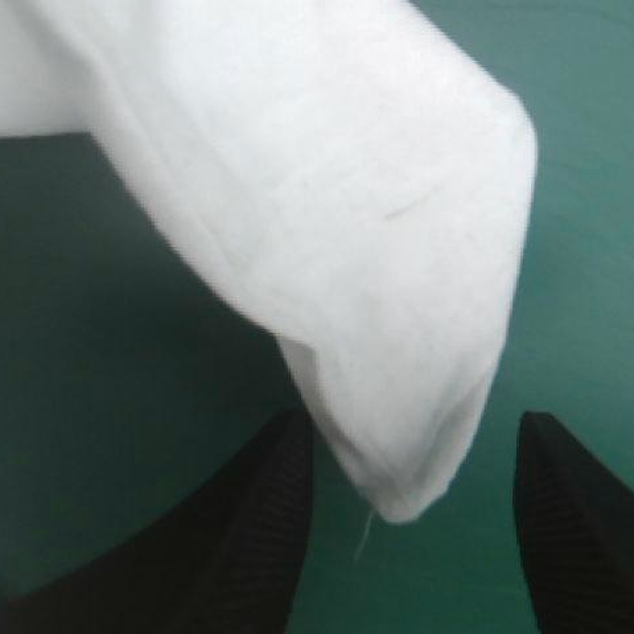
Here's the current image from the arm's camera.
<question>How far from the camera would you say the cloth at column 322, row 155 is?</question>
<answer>approximately 12.2cm</answer>
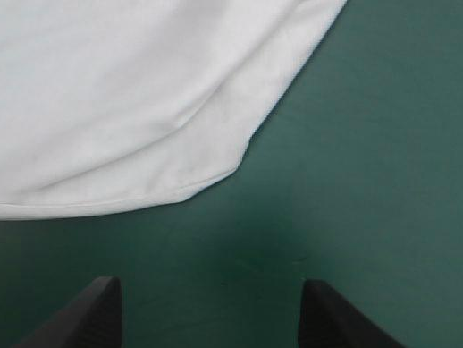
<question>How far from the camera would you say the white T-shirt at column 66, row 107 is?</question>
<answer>approximately 25.6cm</answer>
